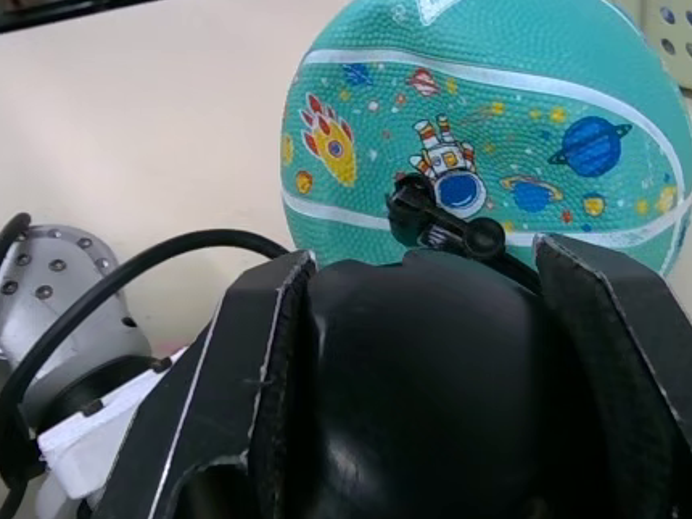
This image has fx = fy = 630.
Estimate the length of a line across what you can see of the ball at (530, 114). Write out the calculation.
Actual size ≈ 15.5 cm
Edge pixels: (287, 108), (690, 119)
Size in the image = sqrt((690 - 287)^2 + (119 - 108)^2) = 403 px
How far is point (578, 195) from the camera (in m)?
0.214
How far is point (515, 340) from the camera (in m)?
0.077
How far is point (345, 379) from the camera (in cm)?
7.2
